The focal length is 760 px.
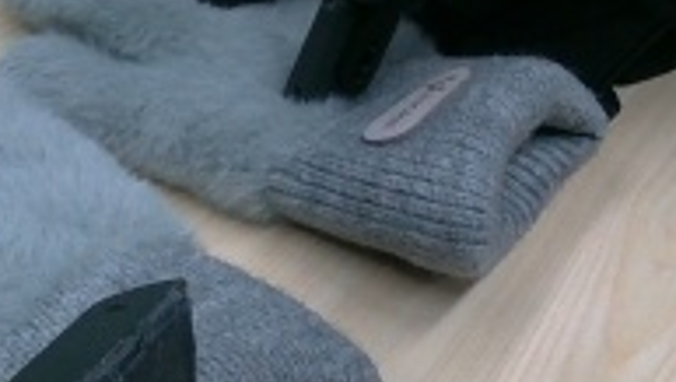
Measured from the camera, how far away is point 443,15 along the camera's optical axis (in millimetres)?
287

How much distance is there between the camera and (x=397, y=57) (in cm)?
25.4

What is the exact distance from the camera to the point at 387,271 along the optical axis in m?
0.204

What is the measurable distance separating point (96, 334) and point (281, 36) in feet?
0.592

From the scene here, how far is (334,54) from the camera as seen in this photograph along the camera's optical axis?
0.735 feet

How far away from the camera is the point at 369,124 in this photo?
0.672 feet

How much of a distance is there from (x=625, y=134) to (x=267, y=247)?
0.125m

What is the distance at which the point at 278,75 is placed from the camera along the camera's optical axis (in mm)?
236

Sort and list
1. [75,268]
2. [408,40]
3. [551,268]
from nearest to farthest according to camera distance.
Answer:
[75,268] < [551,268] < [408,40]

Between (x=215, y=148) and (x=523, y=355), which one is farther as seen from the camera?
(x=215, y=148)

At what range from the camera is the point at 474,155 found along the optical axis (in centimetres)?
18.5

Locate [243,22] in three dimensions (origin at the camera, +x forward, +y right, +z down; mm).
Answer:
(254, -29, -53)

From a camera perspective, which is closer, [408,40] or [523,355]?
[523,355]

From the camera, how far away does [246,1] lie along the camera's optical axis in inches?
10.31

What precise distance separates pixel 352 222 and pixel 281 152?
0.031 metres

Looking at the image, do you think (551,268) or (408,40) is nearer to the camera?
(551,268)

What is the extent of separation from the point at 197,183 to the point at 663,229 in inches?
5.31

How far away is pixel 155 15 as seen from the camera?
251 millimetres

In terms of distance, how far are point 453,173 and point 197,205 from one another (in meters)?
0.079

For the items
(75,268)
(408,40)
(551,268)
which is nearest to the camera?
(75,268)

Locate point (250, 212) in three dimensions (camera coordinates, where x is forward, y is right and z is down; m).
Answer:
(0.214, -0.024, 0.006)

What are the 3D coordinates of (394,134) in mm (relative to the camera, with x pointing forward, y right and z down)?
(197, 15, -14)

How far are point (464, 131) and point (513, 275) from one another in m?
0.042
